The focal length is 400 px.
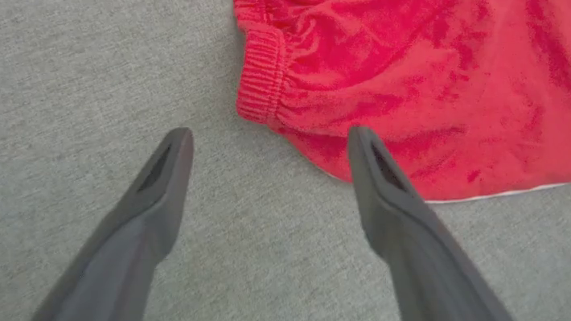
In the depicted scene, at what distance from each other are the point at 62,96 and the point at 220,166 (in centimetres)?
7.8

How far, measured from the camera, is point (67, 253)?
0.515 ft

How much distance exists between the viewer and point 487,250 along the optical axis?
0.691 feet

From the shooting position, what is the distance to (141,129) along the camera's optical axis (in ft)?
0.569

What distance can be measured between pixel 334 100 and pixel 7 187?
141 mm

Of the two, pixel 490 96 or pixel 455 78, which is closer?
pixel 455 78

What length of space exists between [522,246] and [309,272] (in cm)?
11.8

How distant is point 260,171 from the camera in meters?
0.184

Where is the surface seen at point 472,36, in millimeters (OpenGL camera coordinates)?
(95, 64, -200)

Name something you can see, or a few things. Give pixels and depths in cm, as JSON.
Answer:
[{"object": "elastic waistband", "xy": [257, 71], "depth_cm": 15.4}]

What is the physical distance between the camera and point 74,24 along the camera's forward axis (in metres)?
0.176

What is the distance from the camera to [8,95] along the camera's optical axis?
162mm

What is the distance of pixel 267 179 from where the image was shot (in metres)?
0.184

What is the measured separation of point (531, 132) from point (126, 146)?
20.9 centimetres

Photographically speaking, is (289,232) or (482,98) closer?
(289,232)

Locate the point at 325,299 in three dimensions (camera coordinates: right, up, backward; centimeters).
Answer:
(1.7, -6.1, -18.3)

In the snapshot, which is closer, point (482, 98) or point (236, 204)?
point (236, 204)

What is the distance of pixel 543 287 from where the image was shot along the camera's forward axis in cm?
21.8
